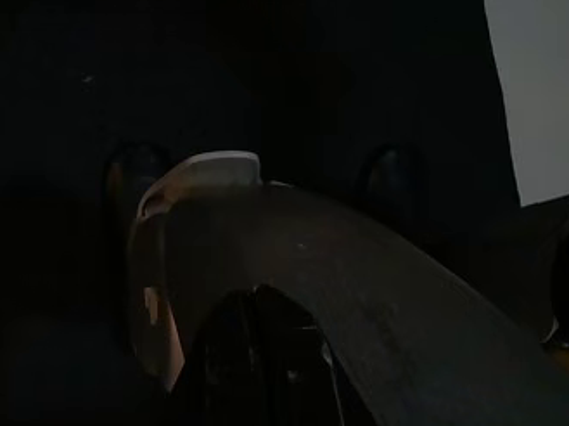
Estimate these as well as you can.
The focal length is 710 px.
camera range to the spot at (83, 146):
576 millimeters
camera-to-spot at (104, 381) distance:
596 millimeters
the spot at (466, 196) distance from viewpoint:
748 millimeters
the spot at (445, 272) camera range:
174 millimeters
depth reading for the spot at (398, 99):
702 millimeters
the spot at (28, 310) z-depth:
567 millimeters
